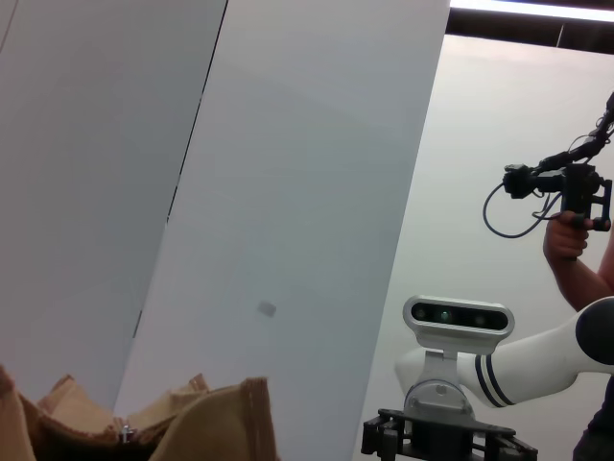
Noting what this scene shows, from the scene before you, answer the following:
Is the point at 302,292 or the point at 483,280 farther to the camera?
the point at 483,280

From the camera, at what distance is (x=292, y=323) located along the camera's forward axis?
1009 mm

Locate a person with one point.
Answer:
(576,240)

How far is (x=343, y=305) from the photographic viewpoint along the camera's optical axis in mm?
1023

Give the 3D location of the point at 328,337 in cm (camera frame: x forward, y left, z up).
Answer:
(101.5, -4.9, -18.2)

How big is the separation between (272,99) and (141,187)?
290 millimetres

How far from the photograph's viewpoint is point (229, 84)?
1021 millimetres

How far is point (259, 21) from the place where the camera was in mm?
1037

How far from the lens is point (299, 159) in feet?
3.380

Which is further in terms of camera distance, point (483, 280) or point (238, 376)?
point (483, 280)

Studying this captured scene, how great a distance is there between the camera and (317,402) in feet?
3.289

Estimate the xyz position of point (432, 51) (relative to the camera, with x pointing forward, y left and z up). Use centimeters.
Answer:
(108.4, -24.2, 33.5)

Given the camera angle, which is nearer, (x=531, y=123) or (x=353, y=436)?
(x=353, y=436)

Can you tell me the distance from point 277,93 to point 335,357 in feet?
1.554

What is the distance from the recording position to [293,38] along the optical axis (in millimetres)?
1044

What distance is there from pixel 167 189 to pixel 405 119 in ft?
1.450

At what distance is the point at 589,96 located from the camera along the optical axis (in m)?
2.692

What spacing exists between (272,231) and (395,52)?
1.310 ft
